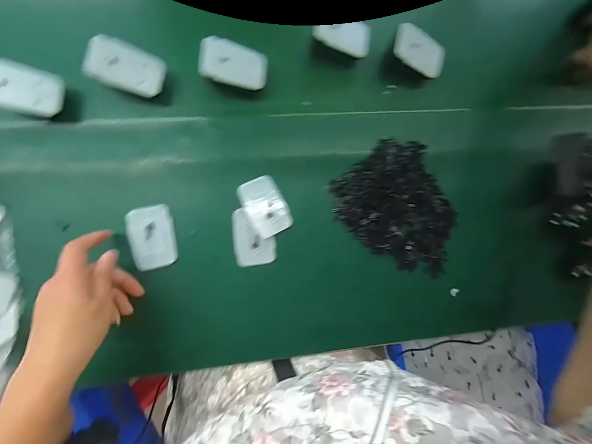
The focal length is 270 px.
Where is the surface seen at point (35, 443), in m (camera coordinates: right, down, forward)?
(-0.196, 0.166, 0.204)

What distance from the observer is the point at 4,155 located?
11.48 inches

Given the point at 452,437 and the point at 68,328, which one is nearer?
the point at 452,437

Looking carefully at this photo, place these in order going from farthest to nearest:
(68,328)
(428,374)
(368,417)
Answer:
(428,374), (68,328), (368,417)

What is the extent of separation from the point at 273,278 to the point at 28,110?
14.11 inches

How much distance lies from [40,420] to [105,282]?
4.28 inches

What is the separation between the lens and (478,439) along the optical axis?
0.172 meters

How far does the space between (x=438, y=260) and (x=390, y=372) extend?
17.5 cm

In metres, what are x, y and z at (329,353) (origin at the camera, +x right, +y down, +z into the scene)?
(0.044, 0.170, 0.353)

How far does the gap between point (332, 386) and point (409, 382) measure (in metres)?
0.063

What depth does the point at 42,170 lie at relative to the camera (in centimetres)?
30.3

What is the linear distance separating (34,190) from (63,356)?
0.193 m

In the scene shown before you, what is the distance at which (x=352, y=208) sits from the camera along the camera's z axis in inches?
13.37

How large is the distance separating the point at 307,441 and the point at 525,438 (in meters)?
0.138

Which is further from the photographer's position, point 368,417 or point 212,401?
point 212,401

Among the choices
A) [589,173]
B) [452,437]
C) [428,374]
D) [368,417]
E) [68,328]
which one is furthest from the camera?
[428,374]

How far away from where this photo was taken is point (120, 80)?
0.954ft

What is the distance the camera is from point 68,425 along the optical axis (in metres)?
0.228

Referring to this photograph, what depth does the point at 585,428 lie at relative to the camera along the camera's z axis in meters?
0.179

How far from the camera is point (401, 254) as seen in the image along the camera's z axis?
0.352 metres

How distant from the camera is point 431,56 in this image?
0.326m

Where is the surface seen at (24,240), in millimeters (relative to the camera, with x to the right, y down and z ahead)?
(-297, 20, 298)

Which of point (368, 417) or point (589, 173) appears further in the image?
point (589, 173)
